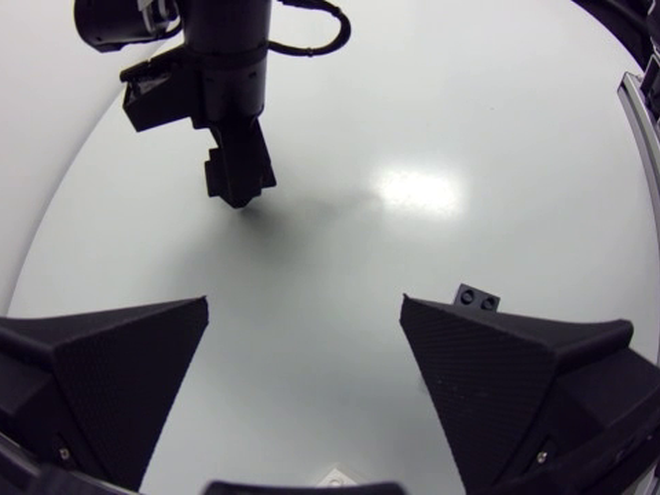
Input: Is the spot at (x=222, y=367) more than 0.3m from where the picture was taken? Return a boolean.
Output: False
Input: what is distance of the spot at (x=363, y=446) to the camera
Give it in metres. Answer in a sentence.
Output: It's 0.187m away.
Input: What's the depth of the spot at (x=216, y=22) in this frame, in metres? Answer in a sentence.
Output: It's about 0.133m away.
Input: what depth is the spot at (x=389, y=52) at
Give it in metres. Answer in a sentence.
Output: The camera is 0.332m from the spot at (x=389, y=52).
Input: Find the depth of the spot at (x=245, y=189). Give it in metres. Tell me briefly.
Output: Around 0.189m.
